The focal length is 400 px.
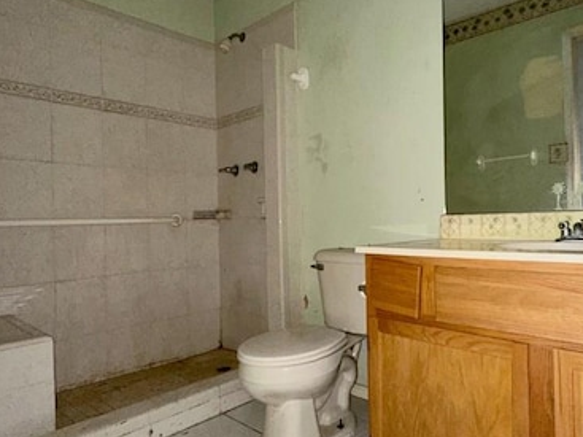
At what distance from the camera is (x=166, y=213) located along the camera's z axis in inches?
106

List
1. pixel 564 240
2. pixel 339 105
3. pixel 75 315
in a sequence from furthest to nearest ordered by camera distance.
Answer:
1. pixel 75 315
2. pixel 339 105
3. pixel 564 240

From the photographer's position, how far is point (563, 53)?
1211 millimetres

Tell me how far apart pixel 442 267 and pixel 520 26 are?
995 mm

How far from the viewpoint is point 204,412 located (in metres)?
1.96

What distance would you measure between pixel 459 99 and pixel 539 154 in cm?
39

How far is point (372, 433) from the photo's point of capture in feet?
4.12

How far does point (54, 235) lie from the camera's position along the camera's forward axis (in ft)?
7.76

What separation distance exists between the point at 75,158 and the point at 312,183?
1.26 meters

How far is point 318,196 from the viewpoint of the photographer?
2119mm

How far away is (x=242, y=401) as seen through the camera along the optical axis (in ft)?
6.82

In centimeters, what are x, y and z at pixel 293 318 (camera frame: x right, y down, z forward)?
(4, 53, 218)

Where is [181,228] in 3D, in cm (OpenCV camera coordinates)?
(-64, 6, 275)

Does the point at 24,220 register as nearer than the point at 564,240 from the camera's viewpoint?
No

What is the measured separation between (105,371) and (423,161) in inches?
79.8

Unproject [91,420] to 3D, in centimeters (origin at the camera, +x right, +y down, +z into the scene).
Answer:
(-75, 79, 179)

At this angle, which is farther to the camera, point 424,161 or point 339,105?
point 339,105

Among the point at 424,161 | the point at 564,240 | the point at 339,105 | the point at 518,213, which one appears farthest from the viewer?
the point at 339,105

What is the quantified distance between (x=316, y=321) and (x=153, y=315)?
3.44 ft

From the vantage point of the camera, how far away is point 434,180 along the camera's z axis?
159cm

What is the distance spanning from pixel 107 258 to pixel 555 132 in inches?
91.4

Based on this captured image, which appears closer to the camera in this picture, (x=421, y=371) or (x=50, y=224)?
(x=421, y=371)

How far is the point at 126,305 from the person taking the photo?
2.53 m
